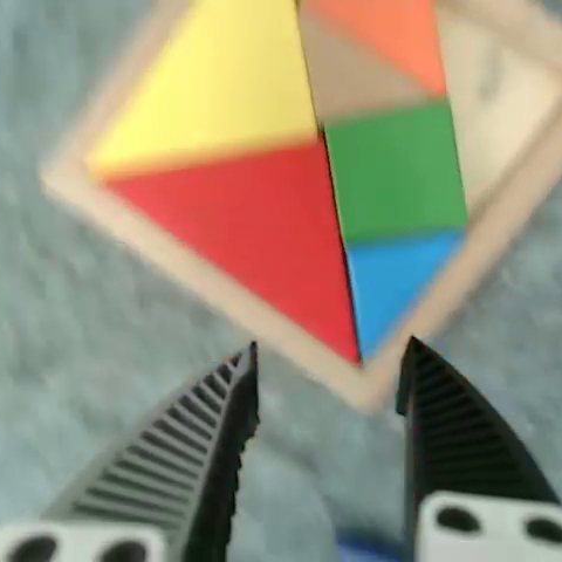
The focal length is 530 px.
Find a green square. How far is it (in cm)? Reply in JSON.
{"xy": [393, 158], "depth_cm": 14.1}
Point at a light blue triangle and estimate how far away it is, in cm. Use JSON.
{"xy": [388, 272], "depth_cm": 14.7}
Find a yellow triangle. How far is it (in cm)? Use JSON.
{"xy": [224, 88], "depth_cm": 14.2}
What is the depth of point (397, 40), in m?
0.140
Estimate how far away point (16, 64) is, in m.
0.154
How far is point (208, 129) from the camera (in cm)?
14.3
